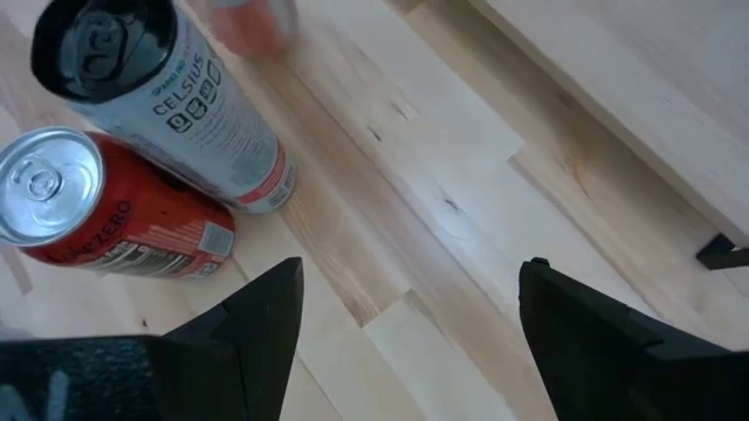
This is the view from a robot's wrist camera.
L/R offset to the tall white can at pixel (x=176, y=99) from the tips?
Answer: 9.1 cm left
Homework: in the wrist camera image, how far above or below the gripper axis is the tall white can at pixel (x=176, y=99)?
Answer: 4.6 cm up
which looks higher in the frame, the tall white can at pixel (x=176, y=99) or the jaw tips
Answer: the tall white can at pixel (x=176, y=99)
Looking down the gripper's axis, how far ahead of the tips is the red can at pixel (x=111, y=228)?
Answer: roughly 5.7 cm
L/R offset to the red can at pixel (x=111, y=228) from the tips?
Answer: 13.1 cm left
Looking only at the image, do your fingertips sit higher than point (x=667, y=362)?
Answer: yes
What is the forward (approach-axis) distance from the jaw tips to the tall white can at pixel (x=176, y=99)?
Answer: roughly 5.7 cm
